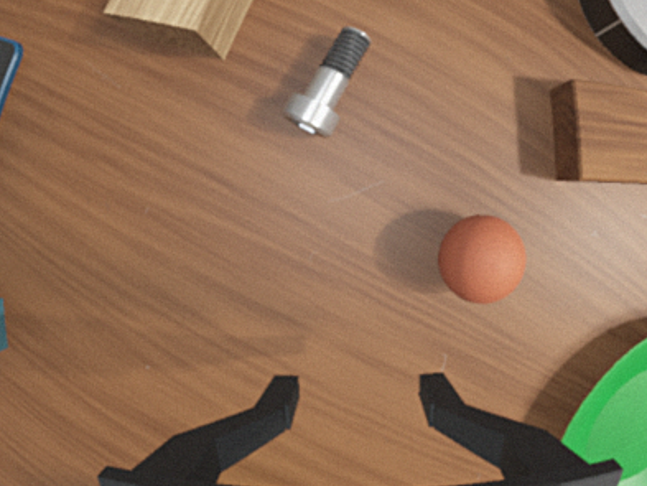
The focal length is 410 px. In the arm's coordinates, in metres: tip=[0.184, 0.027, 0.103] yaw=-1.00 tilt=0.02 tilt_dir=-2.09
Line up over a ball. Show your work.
Ball: at (481, 259)
Where the gripper would land: (357, 337)
Error right in the image ≈ 0.050 m
Error up in the image ≈ 0.045 m
Image right, in the arm's axes = (cos(yaw), sin(yaw)) = (cos(-1.00), sin(-1.00)) = (0.540, -0.841)
Image up, in the arm's axes = (-sin(yaw), cos(yaw)) = (0.841, 0.540)
Move = error right × image right + error up × image up = 0.050 × (0.540, -0.841) + 0.045 × (0.841, 0.540) = (0.065, -0.018) m
Target = tip + move = (0.184, 0.027) + (0.065, -0.018) = (0.249, 0.009) m
Distance to move = √(0.065² + (-0.018)²) = 0.067 m
Lined up before moving (within 0.02 m)? 0.067 ≥ 0.02, so no
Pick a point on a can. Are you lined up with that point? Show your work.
Can: at (646, 17)
Where the gripper would land: (357, 337)
Error right in the image ≈ 0.150 m
Error up in the image ≈ 0.167 m
Image right, in the arm's axes = (cos(yaw), sin(yaw)) = (cos(-1.00), sin(-1.00)) = (0.540, -0.841)
Image up, in the arm's axes = (-sin(yaw), cos(yaw)) = (0.841, 0.540)
Move = error right × image right + error up × image up = 0.150 × (0.540, -0.841) + 0.167 × (0.841, 0.540) = (0.221, -0.036) m
Target = tip + move = (0.184, 0.027) + (0.221, -0.036) = (0.405, -0.009) m
Distance to move = √(0.221² + (-0.036)²) = 0.224 m
Lined up (within 0.02 m)? 0.224 ≥ 0.02, so no
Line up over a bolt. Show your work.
Bolt: at (328, 84)
Where the gripper would land: (357, 337)
Error right in the image ≈ -0.009 m
Error up in the image ≈ 0.119 m
Image right, in the arm's axes = (cos(yaw), sin(yaw)) = (cos(-1.00), sin(-1.00)) = (0.540, -0.841)
Image up, in the arm's axes = (-sin(yaw), cos(yaw)) = (0.841, 0.540)
Move = error right × image right + error up × image up = -0.009 × (0.540, -0.841) + 0.119 × (0.841, 0.540) = (0.095, 0.072) m
Target = tip + move = (0.184, 0.027) + (0.095, 0.072) = (0.279, 0.099) m
Distance to move = √(0.095² + 0.072²) = 0.119 m
Lined up before moving (within 0.02 m)? 0.119 ≥ 0.02, so no
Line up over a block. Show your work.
Block: at (634, 137)
Where the gripper would land: (357, 337)
Error right in the image ≈ 0.139 m
Error up in the image ≈ 0.101 m
Image right, in the arm's axes = (cos(yaw), sin(yaw)) = (cos(-1.00), sin(-1.00)) = (0.540, -0.841)
Image up, in the arm's axes = (-sin(yaw), cos(yaw)) = (0.841, 0.540)
Move = error right × image right + error up × image up = 0.139 × (0.540, -0.841) + 0.101 × (0.841, 0.540) = (0.160, -0.062) m
Target = tip + move = (0.184, 0.027) + (0.160, -0.062) = (0.344, -0.035) m
Distance to move = √(0.160² + (-0.062)²) = 0.172 m
Lined up before moving (within 0.02 m)? 0.172 ≥ 0.02, so no
